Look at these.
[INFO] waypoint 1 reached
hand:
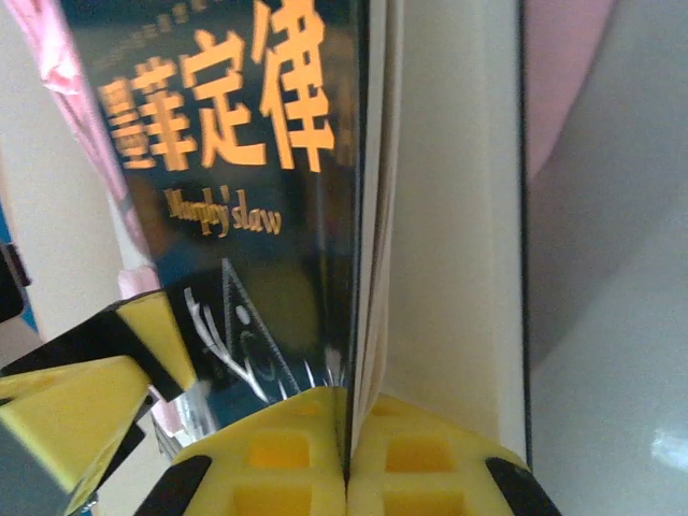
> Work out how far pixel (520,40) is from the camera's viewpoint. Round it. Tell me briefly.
Roughly 11 cm from the viewpoint.
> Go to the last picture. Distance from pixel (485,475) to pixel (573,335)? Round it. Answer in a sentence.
They're about 7 cm apart.
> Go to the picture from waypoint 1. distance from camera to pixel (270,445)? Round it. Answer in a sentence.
It's about 7 cm away.
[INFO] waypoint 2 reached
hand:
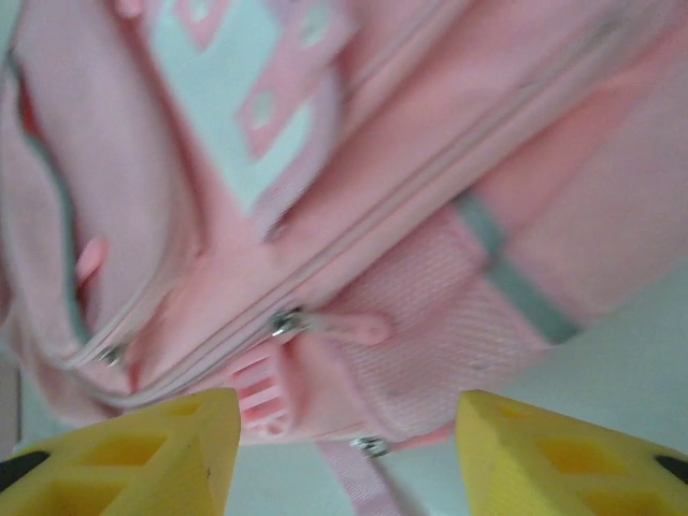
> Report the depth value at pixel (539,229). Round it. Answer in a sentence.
It's about 12 cm away.
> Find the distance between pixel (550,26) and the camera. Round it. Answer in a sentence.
I'd say 11 cm.
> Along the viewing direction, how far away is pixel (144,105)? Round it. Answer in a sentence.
Pixel (144,105) sits about 19 cm away.
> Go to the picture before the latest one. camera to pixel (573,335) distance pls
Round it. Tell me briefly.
12 cm or so.
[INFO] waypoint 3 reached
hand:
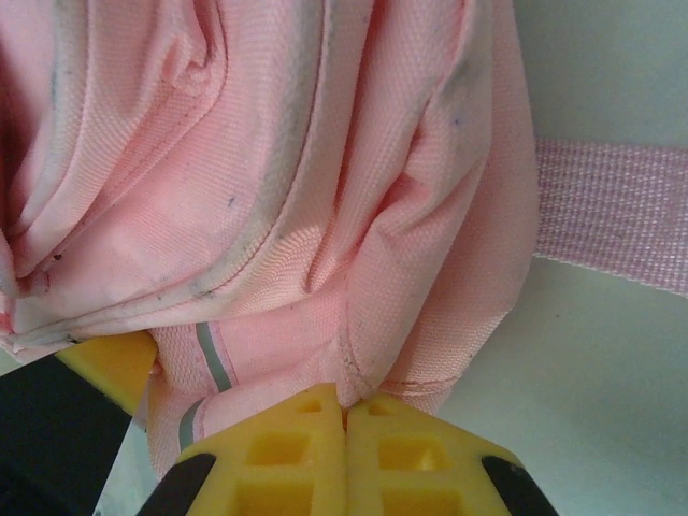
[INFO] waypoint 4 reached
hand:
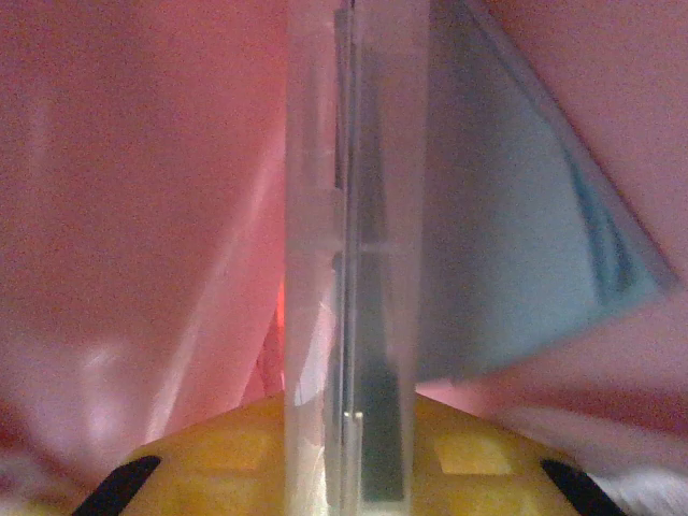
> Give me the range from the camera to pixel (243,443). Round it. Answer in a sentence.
Pixel (243,443) sits about 7 cm away.
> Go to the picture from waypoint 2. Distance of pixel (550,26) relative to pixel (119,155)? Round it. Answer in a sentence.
That's roughly 18 cm.
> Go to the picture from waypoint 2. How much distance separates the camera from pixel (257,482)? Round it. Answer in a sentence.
I'd say 25 cm.
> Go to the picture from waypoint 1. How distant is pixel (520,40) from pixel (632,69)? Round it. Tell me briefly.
~3 cm
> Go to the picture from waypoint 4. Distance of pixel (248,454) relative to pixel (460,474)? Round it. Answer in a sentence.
That's roughly 3 cm.
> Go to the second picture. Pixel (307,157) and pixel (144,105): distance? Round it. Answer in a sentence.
I get 11 cm.
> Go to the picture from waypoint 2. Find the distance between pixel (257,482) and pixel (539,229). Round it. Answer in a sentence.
My estimate is 22 cm.
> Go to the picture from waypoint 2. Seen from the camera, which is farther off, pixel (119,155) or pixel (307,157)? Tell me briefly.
Probably pixel (119,155).
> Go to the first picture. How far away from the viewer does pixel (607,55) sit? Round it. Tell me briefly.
Somewhere near 10 cm.
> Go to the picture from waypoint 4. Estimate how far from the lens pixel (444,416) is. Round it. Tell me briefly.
Roughly 8 cm from the viewpoint.
